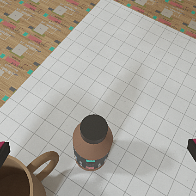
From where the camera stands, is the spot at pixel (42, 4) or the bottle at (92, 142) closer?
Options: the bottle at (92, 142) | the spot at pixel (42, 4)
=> the bottle at (92, 142)
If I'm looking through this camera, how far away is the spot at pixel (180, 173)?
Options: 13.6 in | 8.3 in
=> 13.6 in
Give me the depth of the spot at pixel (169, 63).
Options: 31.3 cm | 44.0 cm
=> 44.0 cm
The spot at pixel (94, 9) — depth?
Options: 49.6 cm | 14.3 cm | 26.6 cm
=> 49.6 cm
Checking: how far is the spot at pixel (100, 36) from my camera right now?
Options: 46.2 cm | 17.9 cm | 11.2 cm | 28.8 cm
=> 46.2 cm
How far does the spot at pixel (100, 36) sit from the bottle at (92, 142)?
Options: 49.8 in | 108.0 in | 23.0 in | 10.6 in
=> 10.6 in
